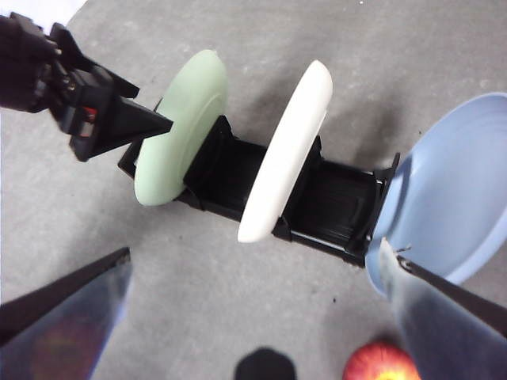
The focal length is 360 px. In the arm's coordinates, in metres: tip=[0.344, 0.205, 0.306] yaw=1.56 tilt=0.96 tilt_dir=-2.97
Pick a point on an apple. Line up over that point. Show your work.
Apple: at (379, 360)
Going straight down, the gripper lands at: (324, 359)
Gap right in the picture ≈ 0.050 m
Gap up in the picture ≈ -0.008 m
Picture right, in the arm's axes = (cos(yaw), sin(yaw)) = (cos(1.56), sin(1.56)) = (0.011, 1.000)
Picture up, in the arm's axes = (-sin(yaw), cos(yaw)) = (-1.000, 0.011)
Move = gap right × picture right + gap up × picture up = 0.050 × (0.011, 1.000) + (-0.008) × (-1.000, 0.011) = (0.009, 0.050) m
Goal = tip + move = (0.344, 0.205) + (0.009, 0.050) = (0.353, 0.255) m
Length of the move = √(0.009² + 0.050²) = 0.051 m
Lined up already (within 0.02 m)? 0.051 ≥ 0.02, so no
